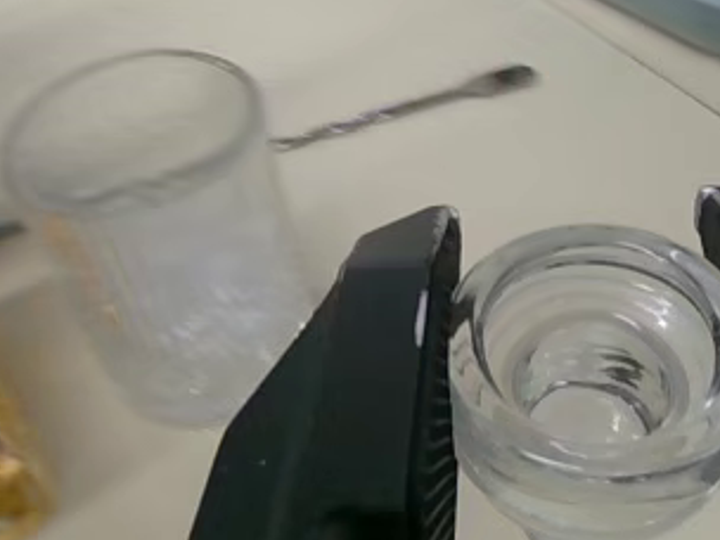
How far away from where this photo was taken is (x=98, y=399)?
1.008ft

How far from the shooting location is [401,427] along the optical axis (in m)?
0.07

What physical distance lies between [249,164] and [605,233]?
6.60 inches

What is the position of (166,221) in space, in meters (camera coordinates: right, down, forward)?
(-0.046, -0.012, 0.236)

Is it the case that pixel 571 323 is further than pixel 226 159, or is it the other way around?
pixel 226 159

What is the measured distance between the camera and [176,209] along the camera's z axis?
0.23m

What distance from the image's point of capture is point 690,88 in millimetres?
376

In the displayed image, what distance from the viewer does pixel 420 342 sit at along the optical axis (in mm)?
72

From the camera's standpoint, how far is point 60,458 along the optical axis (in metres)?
0.29

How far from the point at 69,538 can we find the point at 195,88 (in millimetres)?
129

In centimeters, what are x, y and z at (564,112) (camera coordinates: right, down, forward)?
(8.5, -6.5, 37.7)

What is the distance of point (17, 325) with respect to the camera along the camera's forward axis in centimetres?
33.0

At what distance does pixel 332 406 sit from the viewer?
68 millimetres

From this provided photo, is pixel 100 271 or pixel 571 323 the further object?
pixel 100 271

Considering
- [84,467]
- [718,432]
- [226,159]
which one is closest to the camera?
[718,432]

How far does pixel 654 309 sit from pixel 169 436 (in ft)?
0.76

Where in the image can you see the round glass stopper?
(598, 375)
